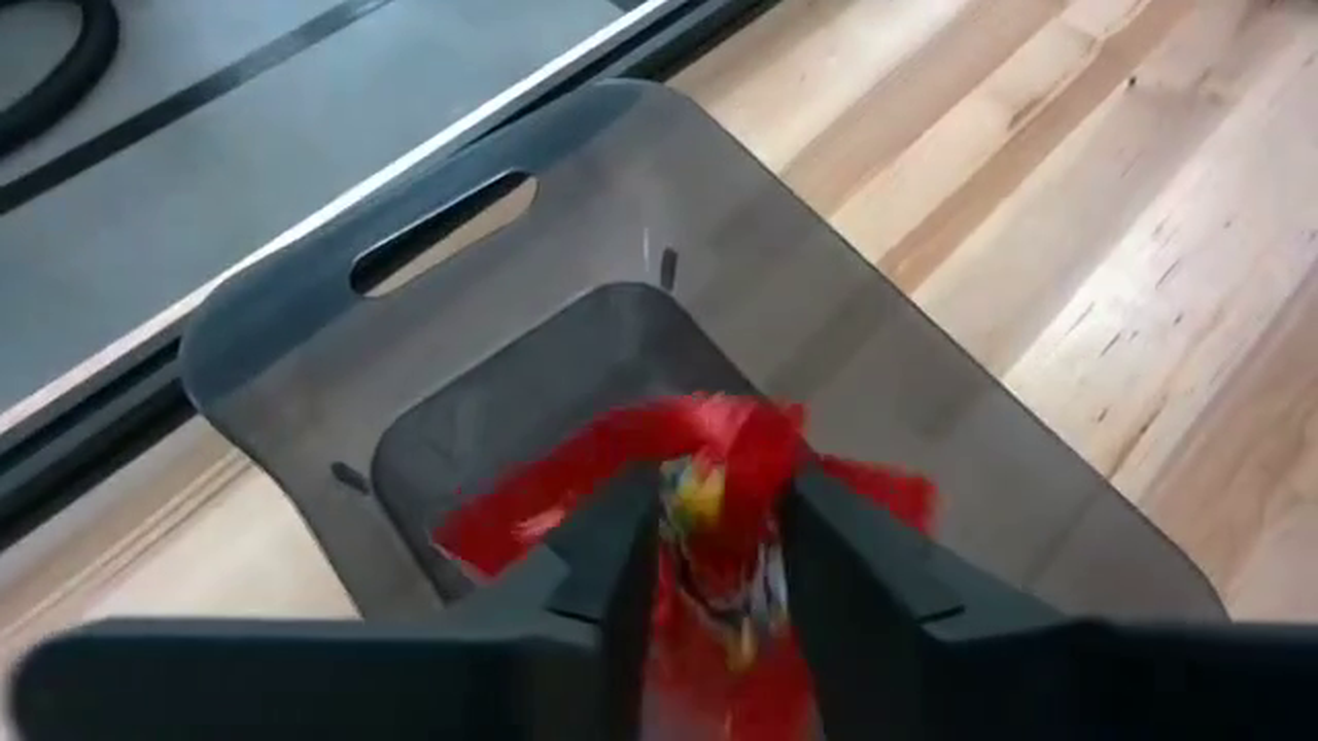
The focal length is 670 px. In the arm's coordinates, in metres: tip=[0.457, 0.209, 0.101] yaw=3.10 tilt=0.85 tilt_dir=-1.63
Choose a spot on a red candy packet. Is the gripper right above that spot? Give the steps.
Red candy packet: at (711, 484)
Where the gripper would land: (724, 492)
Error right in the image ≈ -0.004 m
Error up in the image ≈ -0.003 m
Image right, in the arm's axes = (cos(yaw), sin(yaw)) = (cos(3.10), sin(3.10)) = (-0.999, 0.042)
Image up, in the arm's axes = (-sin(yaw), cos(yaw)) = (-0.042, -0.999)
Move = error right × image right + error up × image up = -0.004 × (-0.999, 0.042) + (-0.003) × (-0.042, -0.999) = (0.004, 0.003) m
Goal = tip + move = (0.457, 0.209) + (0.004, 0.003) = (0.461, 0.212) m
Distance to move = √(0.004² + 0.003²) = 0.005 m
Lined up (within 0.02 m)? 0.005 < 0.02, so yes
